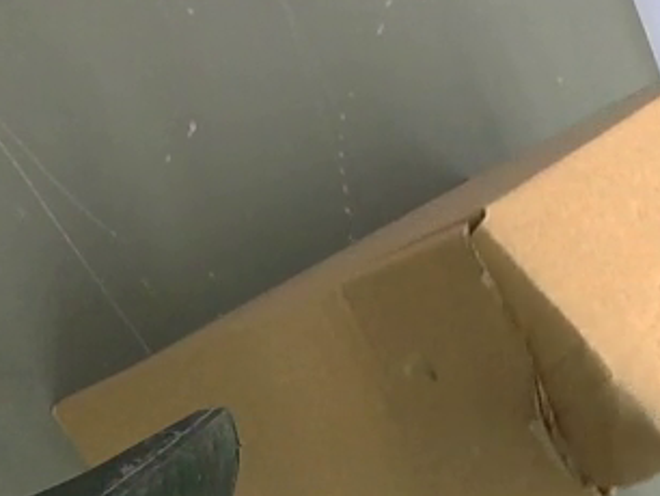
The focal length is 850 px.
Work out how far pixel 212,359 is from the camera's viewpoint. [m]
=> 0.215 meters
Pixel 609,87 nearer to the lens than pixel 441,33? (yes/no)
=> no
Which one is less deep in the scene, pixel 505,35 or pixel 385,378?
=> pixel 385,378
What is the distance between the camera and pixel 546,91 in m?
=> 0.549 meters
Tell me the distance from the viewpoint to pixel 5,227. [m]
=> 0.292 meters
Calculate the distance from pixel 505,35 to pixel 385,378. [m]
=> 0.408 meters
